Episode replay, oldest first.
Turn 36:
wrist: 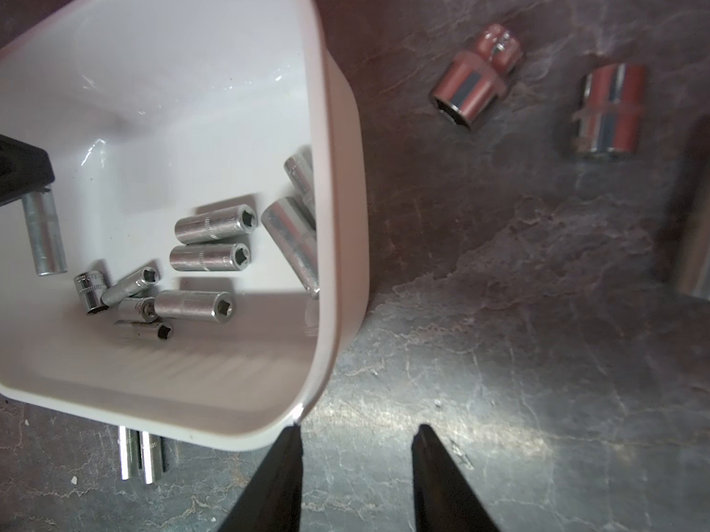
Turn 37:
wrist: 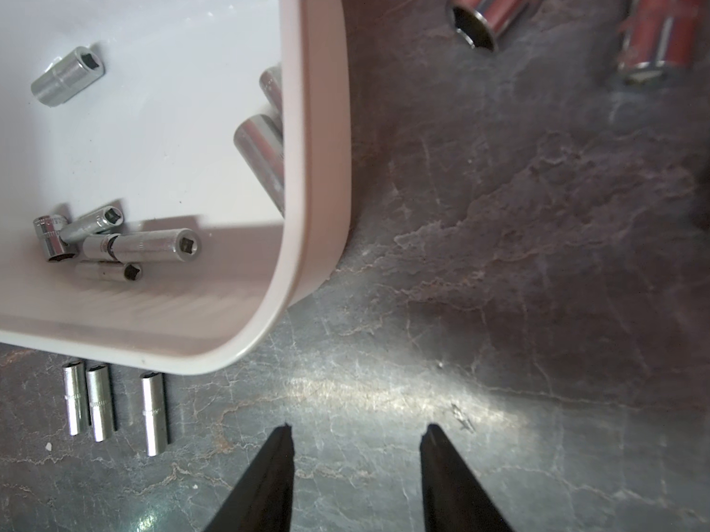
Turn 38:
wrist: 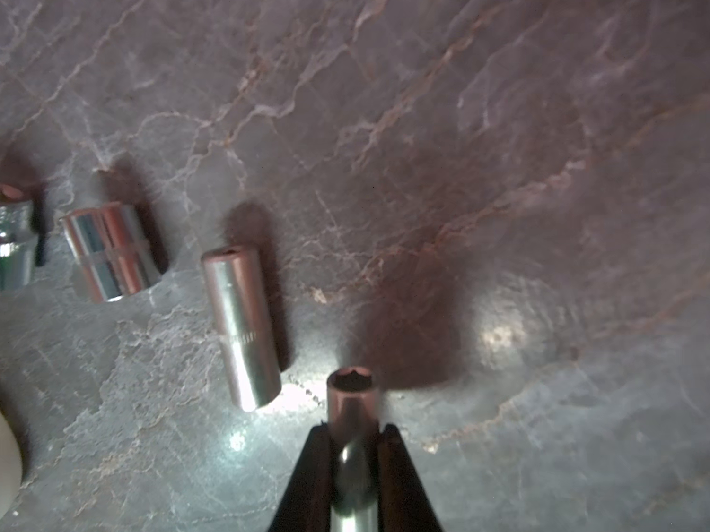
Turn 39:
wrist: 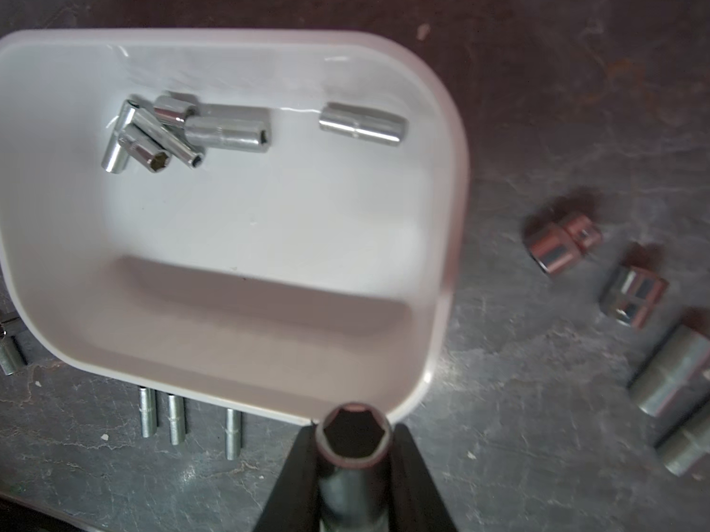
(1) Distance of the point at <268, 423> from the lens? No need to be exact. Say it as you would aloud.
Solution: two hundred fifty-three millimetres
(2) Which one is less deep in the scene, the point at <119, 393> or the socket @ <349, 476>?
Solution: the socket @ <349, 476>
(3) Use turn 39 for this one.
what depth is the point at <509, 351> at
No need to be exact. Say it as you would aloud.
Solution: one hundred ninety-nine millimetres
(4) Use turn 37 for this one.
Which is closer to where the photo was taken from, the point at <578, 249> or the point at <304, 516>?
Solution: the point at <578, 249>
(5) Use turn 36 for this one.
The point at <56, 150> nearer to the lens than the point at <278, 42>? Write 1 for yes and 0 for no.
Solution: 0
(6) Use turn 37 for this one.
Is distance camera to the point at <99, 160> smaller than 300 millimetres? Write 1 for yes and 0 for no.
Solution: 1
